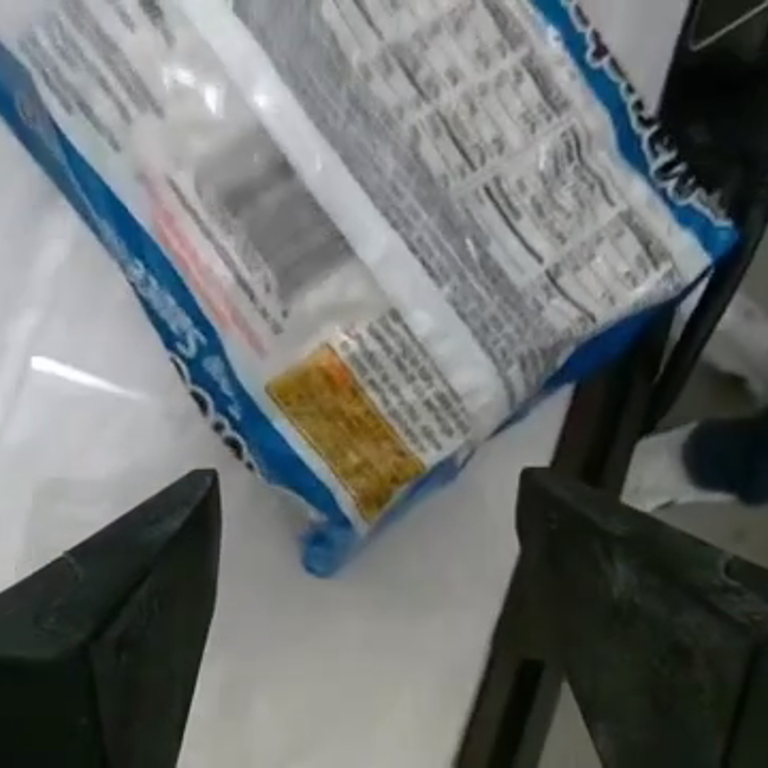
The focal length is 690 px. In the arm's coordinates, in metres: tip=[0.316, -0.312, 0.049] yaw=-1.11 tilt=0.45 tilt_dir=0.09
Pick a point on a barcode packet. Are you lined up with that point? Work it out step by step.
Barcode packet: at (382, 193)
Going straight down, the gripper lands at: (343, 498)
Error right in the picture ≈ 0.008 m
Error up in the picture ≈ 0.060 m
Picture right, in the arm's axes = (cos(yaw), sin(yaw)) = (cos(-1.11), sin(-1.11)) = (0.445, -0.896)
Picture up, in the arm's axes = (-sin(yaw), cos(yaw)) = (0.896, 0.445)
Move = error right · picture right + error up · picture up = 0.008 · (0.445, -0.896) + 0.060 · (0.896, 0.445) = (0.057, 0.020) m
Goal = tip + move = (0.316, -0.312) + (0.057, 0.020) = (0.373, -0.292) m
Length of the move = √(0.057² + 0.020²) = 0.060 m
Lined up (within 0.02 m)? 0.060 ≥ 0.02, so no
